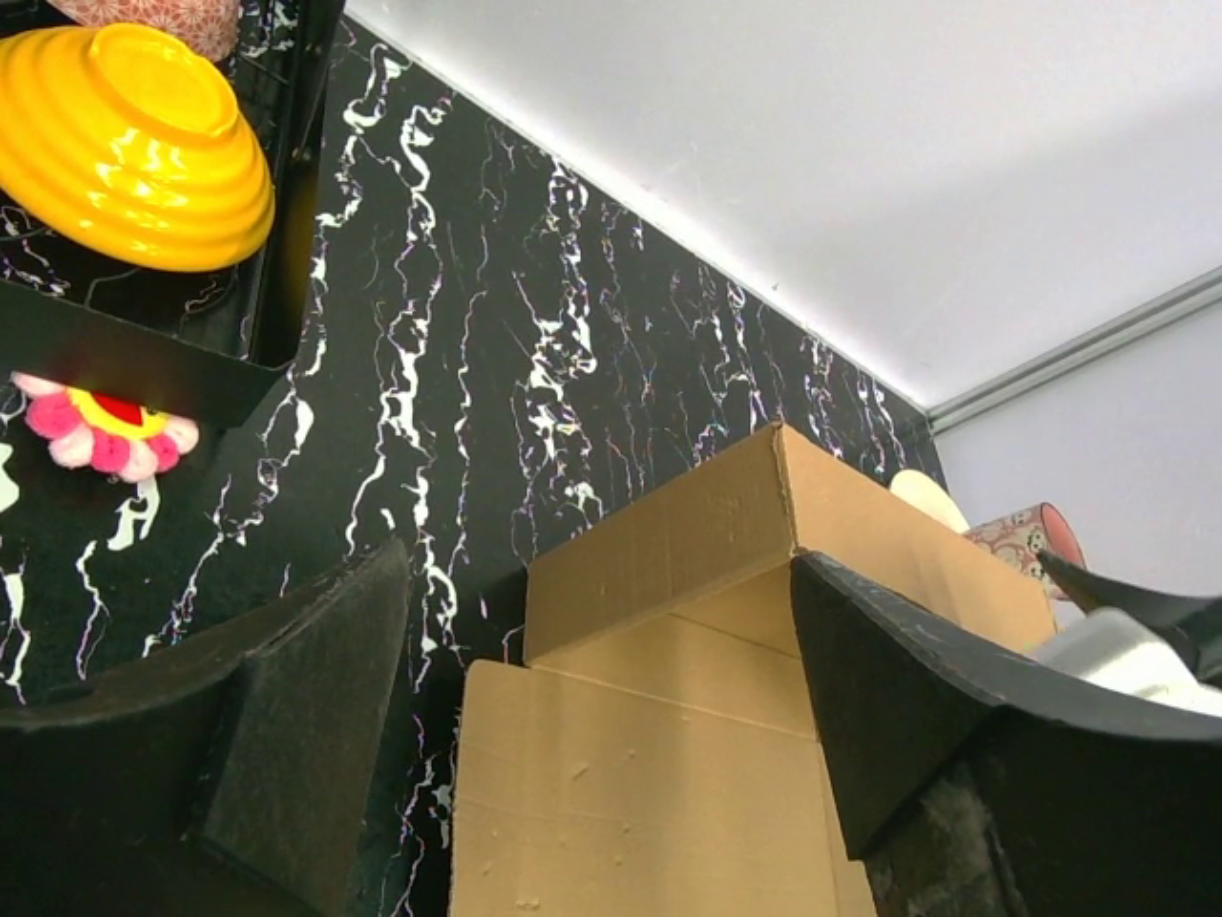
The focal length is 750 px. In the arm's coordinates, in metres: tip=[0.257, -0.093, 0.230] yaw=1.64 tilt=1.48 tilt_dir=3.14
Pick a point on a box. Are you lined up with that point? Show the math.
Box: at (642, 772)
Spot straight below the gripper: (243, 749)
Error right in the picture ≈ 0.214 m
Error up in the picture ≈ 0.020 m, ignoring height (the point only appears below the landing spot because of the viewpoint)
Picture right, in the arm's axes = (cos(yaw), sin(yaw)) = (cos(1.64), sin(1.64)) = (-0.069, 0.998)
Picture up, in the arm's axes = (-sin(yaw), cos(yaw)) = (-0.998, -0.069)
Move = error right × picture right + error up × picture up = 0.214 × (-0.069, 0.998) + 0.020 × (-0.998, -0.069) = (-0.035, 0.212) m
Target = tip + move = (0.257, -0.093) + (-0.035, 0.212) = (0.222, 0.119) m
Distance to move = √((-0.035)² + 0.212²) = 0.215 m
Lined up (within 0.02 m)? 0.215 ≥ 0.02, so no
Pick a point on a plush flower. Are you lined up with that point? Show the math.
Plush flower: at (128, 440)
Spot straight below the gripper: (243, 749)
Error right in the picture ≈ -0.079 m
Error up in the picture ≈ 0.102 m
Picture right, in the arm's axes = (cos(yaw), sin(yaw)) = (cos(1.64), sin(1.64)) = (-0.069, 0.998)
Picture up, in the arm's axes = (-sin(yaw), cos(yaw)) = (-0.998, -0.069)
Move = error right × picture right + error up × picture up = -0.079 × (-0.069, 0.998) + 0.102 × (-0.998, -0.069) = (-0.096, -0.086) m
Target = tip + move = (0.257, -0.093) + (-0.096, -0.086) = (0.161, -0.179) m
Distance to move = √((-0.096)² + (-0.086)²) = 0.129 m
Lined up (within 0.02 m)? 0.129 ≥ 0.02, so no
